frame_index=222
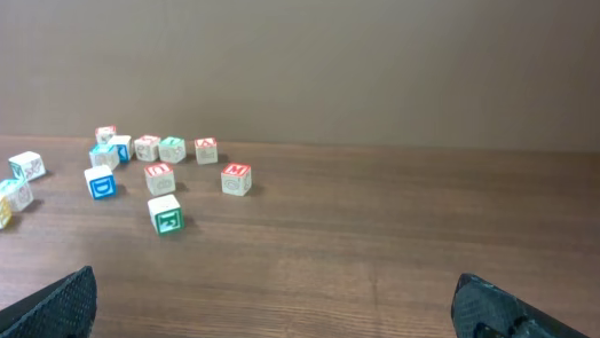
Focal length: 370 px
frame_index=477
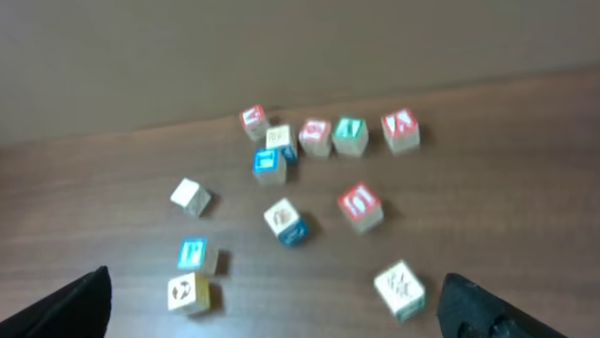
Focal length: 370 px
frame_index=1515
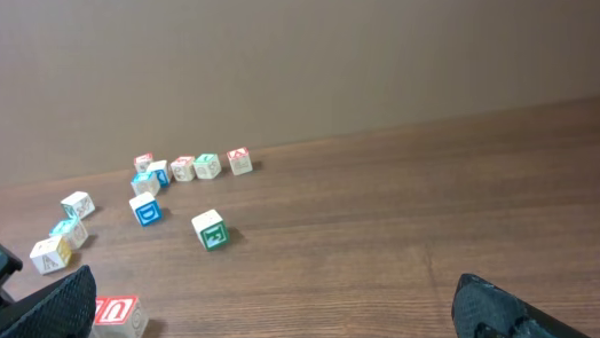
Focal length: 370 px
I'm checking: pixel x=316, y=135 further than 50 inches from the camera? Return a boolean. false
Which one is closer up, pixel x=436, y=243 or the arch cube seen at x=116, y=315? The arch cube seen at x=116, y=315 is closer.
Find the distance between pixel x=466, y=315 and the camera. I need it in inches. Its depth is about 3.7 inches.
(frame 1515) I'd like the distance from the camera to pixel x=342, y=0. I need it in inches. I'd say 20.8 inches.
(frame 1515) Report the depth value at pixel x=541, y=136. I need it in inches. It's 20.2 inches away.
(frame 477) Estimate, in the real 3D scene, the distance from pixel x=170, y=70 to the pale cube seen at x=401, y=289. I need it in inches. Just about 14.8 inches.
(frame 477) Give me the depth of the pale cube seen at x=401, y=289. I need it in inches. 12.1 inches, roughly.
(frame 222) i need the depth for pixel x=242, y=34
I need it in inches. 21.8 inches, roughly.
